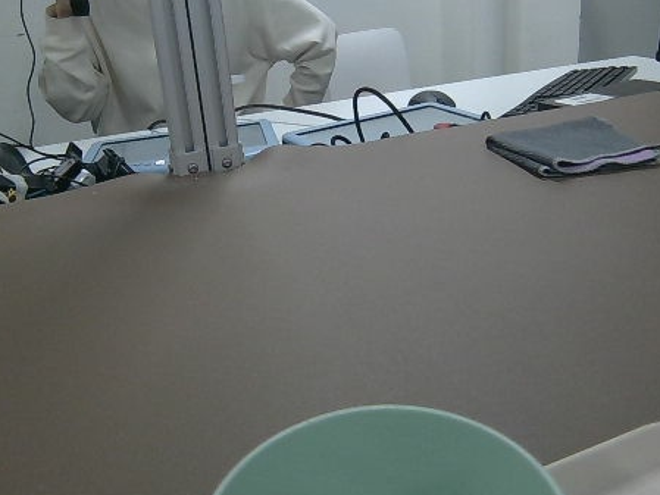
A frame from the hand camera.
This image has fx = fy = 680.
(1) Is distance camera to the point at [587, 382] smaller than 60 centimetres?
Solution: Yes.
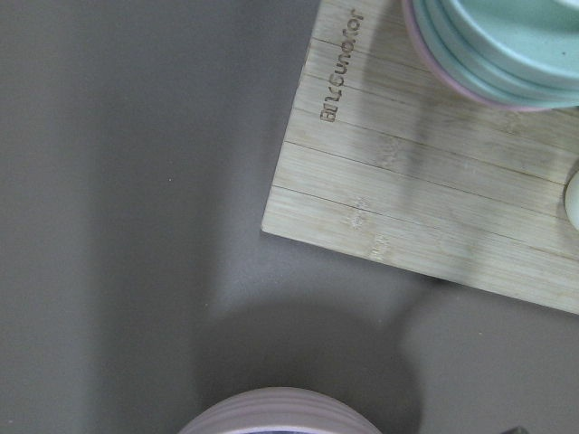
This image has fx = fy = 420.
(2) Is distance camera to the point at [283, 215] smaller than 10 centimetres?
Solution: No.
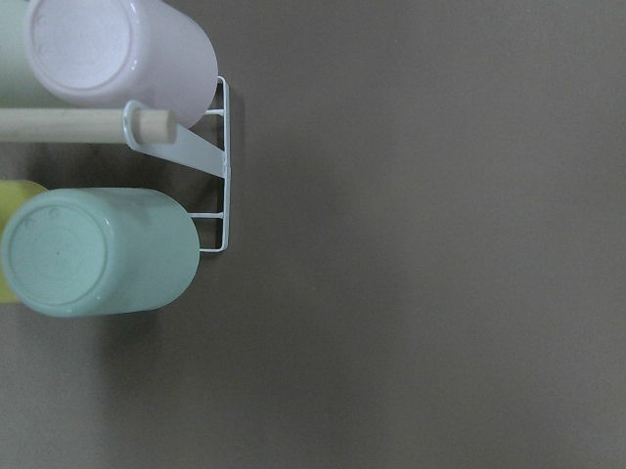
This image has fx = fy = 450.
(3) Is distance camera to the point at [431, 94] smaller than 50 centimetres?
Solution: Yes.
